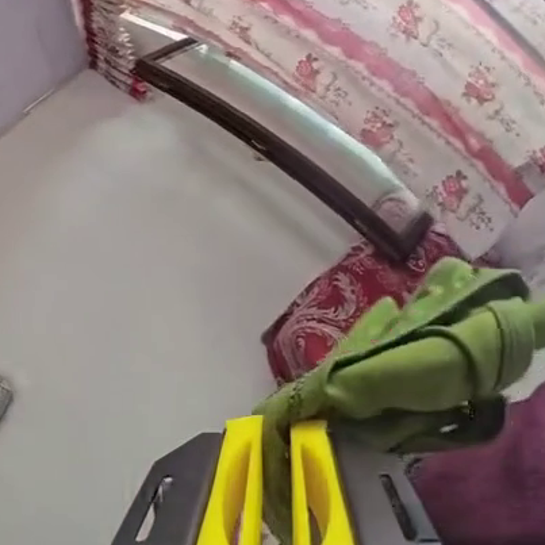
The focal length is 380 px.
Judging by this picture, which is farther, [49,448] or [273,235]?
[273,235]

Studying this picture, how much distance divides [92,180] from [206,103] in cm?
83.1

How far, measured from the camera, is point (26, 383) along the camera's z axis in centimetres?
164.7

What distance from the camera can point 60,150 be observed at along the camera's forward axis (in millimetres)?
2228

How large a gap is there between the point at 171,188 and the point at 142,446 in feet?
4.792

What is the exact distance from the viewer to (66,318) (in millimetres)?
1836

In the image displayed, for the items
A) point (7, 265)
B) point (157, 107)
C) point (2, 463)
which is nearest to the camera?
point (2, 463)

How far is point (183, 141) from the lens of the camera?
239.6 centimetres

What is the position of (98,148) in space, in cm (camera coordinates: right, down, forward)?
(-103.9, -84.2, 227.8)

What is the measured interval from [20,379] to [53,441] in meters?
0.374

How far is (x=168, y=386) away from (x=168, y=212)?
38.66 inches

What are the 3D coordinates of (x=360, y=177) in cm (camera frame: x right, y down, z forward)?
(41.8, -47.6, 188.6)

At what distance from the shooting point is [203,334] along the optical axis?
1.969m

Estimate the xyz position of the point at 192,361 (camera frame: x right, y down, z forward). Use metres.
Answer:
(-0.412, 0.444, 1.901)

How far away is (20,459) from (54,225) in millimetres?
1295

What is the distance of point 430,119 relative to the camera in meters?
1.539

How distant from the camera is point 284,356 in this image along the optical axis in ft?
6.000

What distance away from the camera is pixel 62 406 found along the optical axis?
1.646 metres

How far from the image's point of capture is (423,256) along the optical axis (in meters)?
1.803

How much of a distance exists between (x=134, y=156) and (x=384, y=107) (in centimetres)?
144.1

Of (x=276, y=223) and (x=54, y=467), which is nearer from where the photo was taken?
(x=54, y=467)

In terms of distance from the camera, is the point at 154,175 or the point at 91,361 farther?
the point at 154,175

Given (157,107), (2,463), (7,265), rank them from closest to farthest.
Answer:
1. (2,463)
2. (7,265)
3. (157,107)
